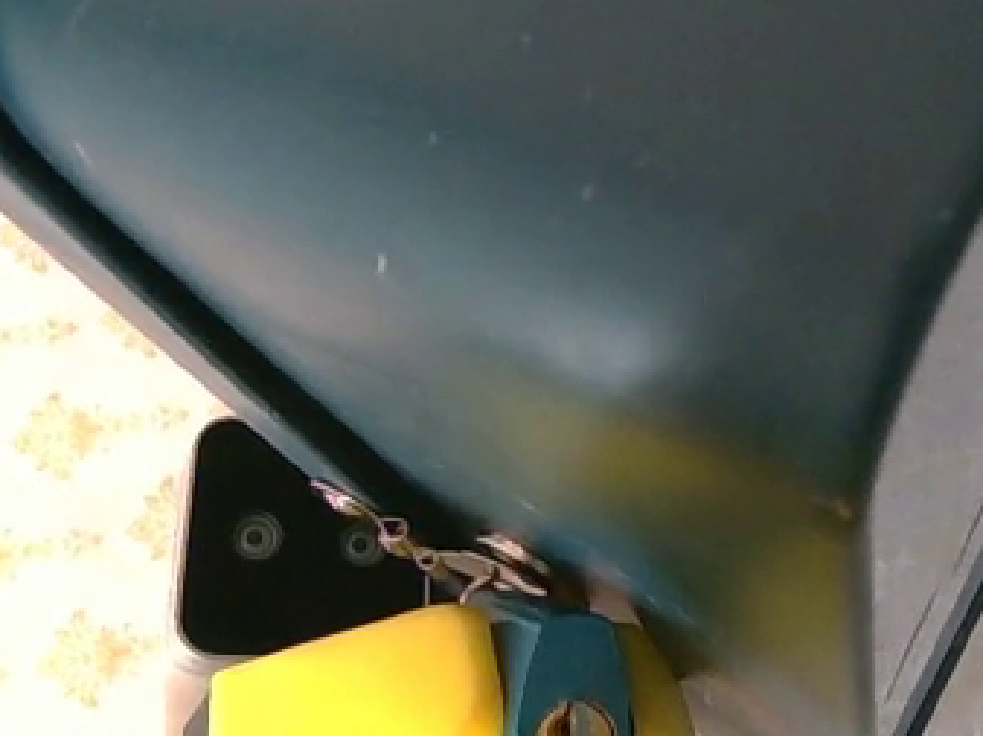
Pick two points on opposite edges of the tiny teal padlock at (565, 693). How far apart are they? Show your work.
Real span: about 1.2 cm
Edges: (507, 693), (629, 693)
Apparent span = 629 - 507 = 122 px
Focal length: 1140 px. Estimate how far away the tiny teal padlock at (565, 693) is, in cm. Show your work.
Distance = focal length * real span / apparent span = 1140 * 1.2 / 122 = 11.2 cm
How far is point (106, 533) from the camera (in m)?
0.712
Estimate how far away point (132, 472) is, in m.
0.724
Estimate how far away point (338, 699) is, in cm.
11.4
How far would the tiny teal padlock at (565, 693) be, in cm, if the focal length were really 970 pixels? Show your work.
Distance = focal length * real span / apparent span = 970 * 1.2 / 122 = 9.5 cm
